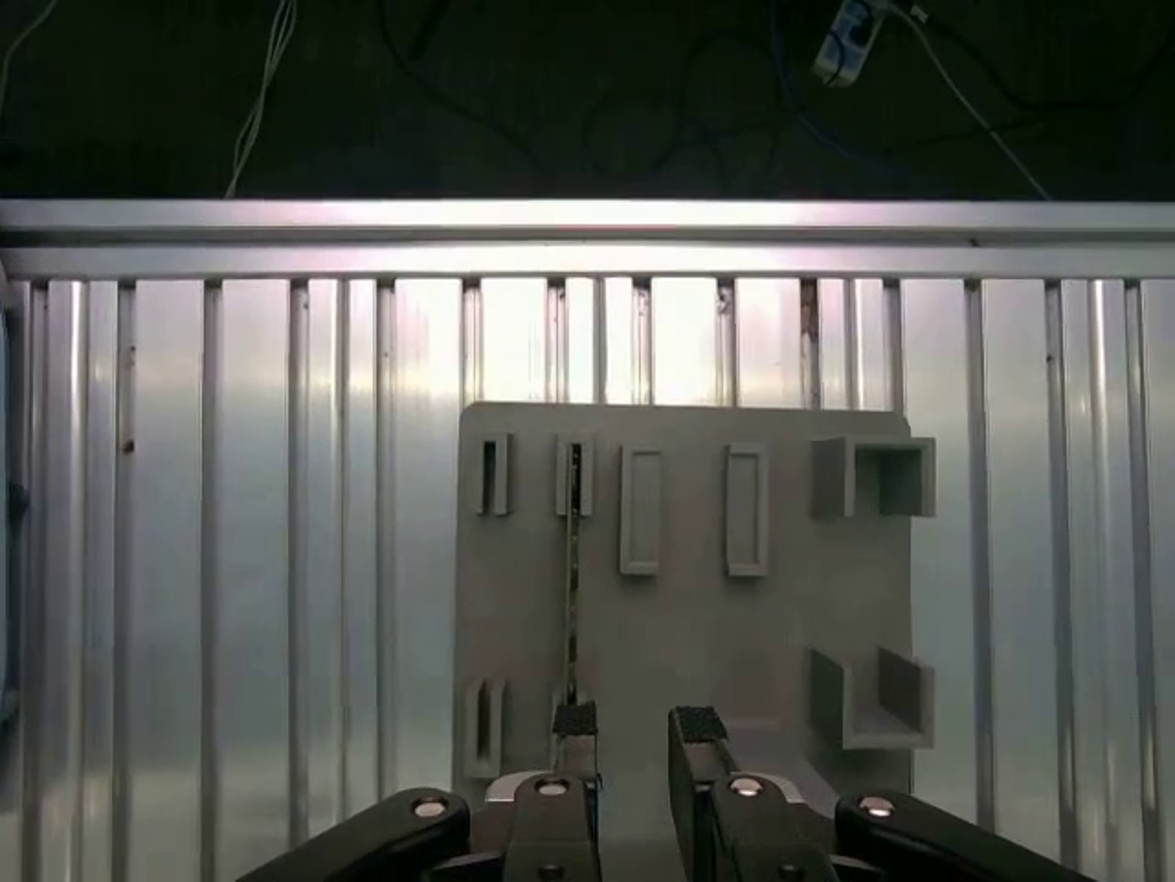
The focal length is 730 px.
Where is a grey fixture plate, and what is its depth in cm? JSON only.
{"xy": [716, 577], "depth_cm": 32.8}
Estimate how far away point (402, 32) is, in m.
1.150
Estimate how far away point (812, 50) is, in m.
1.167
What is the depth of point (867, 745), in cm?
29.1
